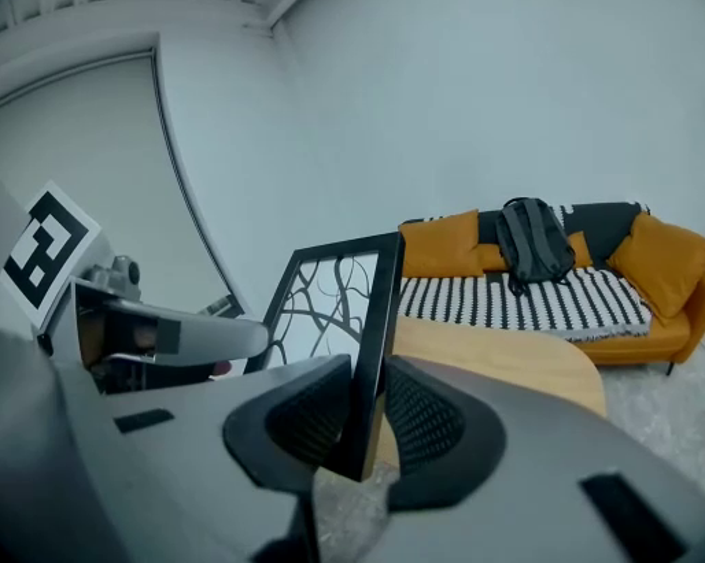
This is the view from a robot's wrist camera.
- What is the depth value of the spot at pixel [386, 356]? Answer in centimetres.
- 11.3 centimetres
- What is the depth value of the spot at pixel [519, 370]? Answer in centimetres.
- 44.6 centimetres
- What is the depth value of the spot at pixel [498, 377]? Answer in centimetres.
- 46.3 centimetres
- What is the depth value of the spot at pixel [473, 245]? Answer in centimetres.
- 98.3 centimetres
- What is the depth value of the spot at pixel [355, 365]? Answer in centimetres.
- 11.9 centimetres
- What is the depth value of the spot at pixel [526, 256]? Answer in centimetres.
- 77.0 centimetres
